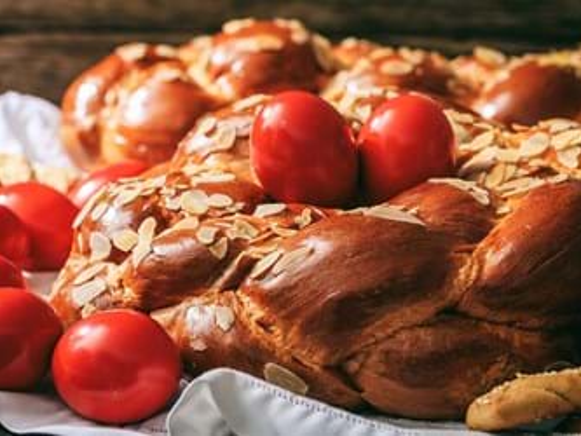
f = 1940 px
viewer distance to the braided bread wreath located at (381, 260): 767 millimetres
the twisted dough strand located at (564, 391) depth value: 749 millimetres
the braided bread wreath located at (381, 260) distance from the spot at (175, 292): 92 millimetres
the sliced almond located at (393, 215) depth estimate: 785 millimetres
